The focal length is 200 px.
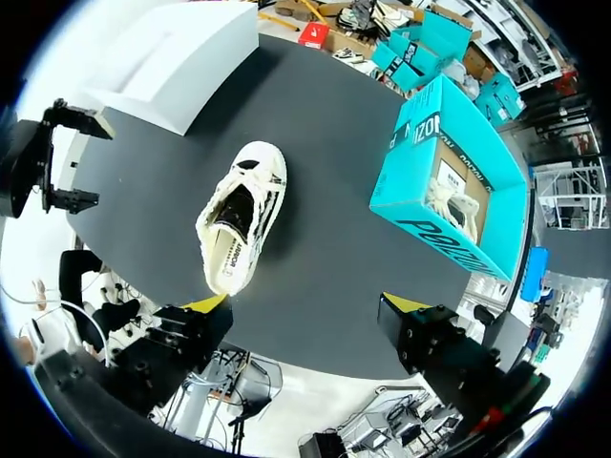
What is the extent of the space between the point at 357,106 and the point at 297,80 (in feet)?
0.464

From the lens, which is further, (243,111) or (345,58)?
(345,58)

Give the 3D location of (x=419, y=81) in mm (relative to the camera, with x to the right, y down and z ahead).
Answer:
(721, -935, 882)

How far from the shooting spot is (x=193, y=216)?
32.8 centimetres

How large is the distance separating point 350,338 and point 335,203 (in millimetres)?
287

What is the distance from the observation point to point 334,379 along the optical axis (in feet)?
3.811

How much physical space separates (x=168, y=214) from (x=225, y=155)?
0.159m

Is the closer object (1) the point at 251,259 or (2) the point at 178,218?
(1) the point at 251,259

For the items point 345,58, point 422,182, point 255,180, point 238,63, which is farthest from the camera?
point 345,58

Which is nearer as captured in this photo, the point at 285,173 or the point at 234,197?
the point at 234,197

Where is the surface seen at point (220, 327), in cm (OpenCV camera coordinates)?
(-4.5, 5.2, 8.7)

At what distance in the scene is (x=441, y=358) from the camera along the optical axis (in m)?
0.048

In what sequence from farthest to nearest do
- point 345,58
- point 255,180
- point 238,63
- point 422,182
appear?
point 345,58 > point 238,63 > point 255,180 > point 422,182

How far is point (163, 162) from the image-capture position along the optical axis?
1.026 feet

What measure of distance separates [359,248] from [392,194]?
0.416 ft

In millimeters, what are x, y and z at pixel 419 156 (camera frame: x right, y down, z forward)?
(165, -103, 248)

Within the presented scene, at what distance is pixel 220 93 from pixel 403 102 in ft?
1.386

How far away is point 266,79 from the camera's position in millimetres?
338

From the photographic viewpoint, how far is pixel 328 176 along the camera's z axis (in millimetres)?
362

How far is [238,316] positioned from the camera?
34.5 cm

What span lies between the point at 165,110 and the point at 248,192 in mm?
209

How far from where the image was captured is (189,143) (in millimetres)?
321

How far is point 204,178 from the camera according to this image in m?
0.329
